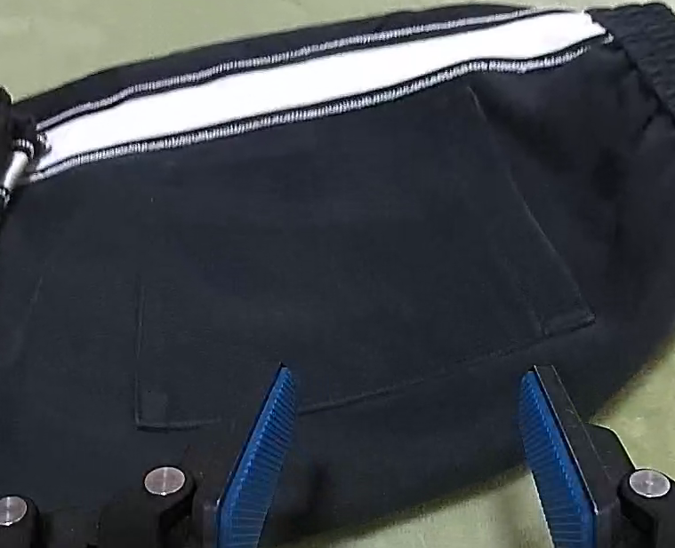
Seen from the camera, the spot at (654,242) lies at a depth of 18.5 cm.
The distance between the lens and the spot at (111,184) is 26.9 cm.
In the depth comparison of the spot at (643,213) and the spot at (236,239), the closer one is the spot at (643,213).
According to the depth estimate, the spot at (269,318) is 20.7 cm from the camera.
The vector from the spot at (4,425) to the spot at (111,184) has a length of 13.5 cm.
